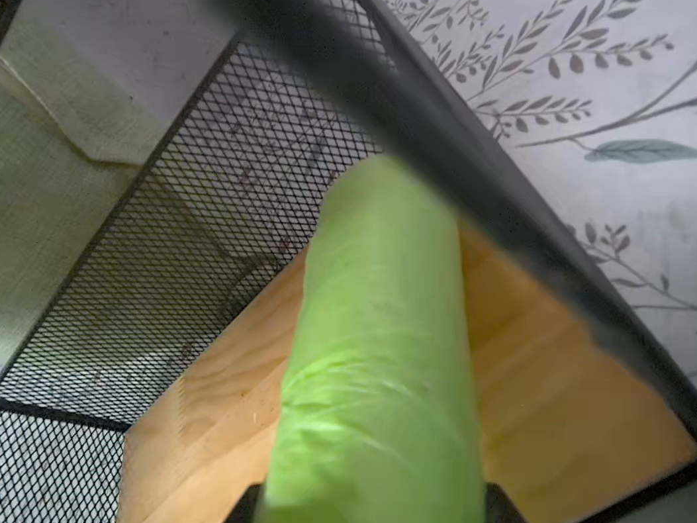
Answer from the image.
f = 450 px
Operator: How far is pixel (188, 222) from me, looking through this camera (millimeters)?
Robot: 252 mm
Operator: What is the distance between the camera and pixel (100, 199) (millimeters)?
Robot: 238 mm
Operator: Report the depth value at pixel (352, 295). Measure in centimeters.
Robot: 11.7 cm
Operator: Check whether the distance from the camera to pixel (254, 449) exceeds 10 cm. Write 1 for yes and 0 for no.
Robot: 1
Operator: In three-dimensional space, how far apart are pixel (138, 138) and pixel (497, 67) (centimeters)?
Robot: 19.7 cm
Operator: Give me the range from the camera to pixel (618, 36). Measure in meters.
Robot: 0.165 m
